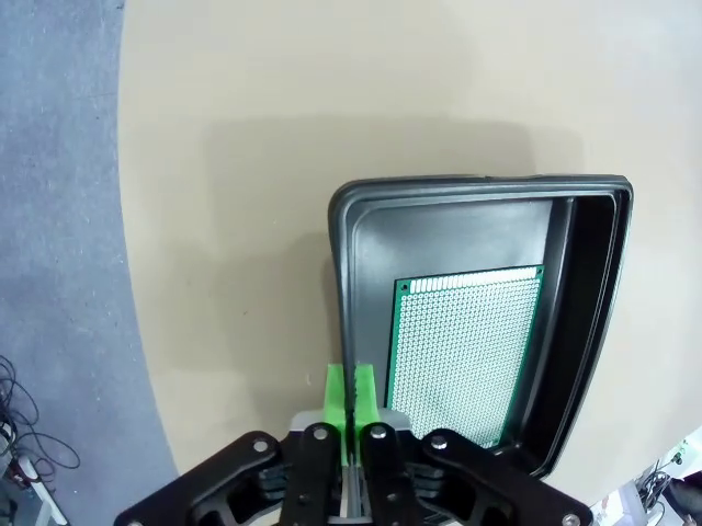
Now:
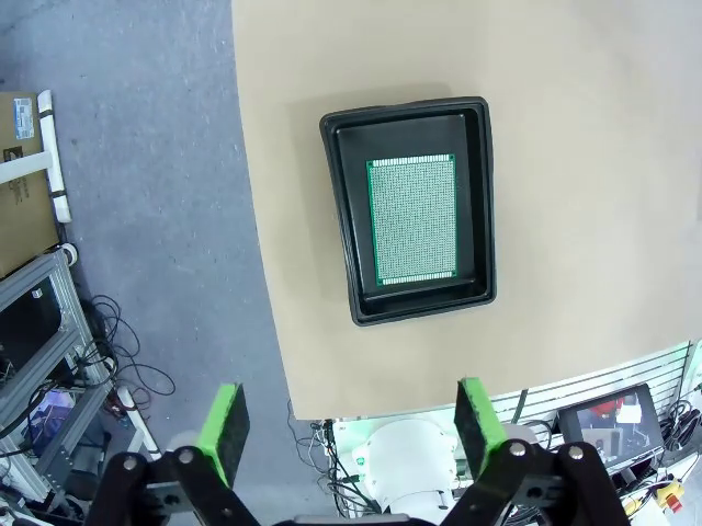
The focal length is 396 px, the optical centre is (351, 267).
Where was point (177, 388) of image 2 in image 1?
[82, 462]
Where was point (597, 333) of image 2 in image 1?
[625, 457]
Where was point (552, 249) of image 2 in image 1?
[612, 381]
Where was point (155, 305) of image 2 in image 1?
[51, 370]
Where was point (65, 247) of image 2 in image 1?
out of view
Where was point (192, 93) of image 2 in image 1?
[100, 120]
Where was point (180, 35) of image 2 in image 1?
[95, 49]
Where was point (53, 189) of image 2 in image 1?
out of view
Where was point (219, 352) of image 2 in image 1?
[125, 427]
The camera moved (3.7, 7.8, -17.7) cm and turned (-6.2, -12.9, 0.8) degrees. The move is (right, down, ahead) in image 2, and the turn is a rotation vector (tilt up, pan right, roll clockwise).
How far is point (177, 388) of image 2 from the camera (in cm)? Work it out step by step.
Match in image 1: (82, 462)
Lens distortion: too large to triangulate
Depth by eye ~ 148.3 cm
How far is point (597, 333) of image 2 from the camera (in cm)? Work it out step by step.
Match in image 1: (625, 457)
Lens distortion: too large to triangulate
Depth by eye ~ 42.7 cm
